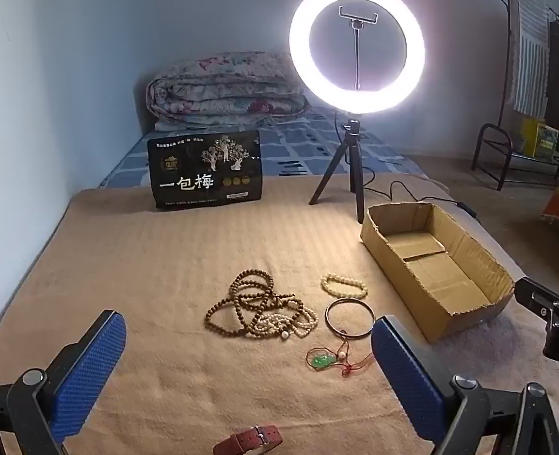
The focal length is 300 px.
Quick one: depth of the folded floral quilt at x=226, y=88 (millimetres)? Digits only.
1161

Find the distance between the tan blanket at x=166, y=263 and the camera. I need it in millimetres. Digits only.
464

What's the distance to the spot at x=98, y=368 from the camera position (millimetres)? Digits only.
77

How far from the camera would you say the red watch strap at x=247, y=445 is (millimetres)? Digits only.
202

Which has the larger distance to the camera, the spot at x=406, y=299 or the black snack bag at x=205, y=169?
black snack bag at x=205, y=169

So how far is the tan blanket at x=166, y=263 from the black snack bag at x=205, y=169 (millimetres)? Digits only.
227

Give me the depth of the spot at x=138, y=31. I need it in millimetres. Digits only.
1023

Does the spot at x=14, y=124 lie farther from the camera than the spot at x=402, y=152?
no

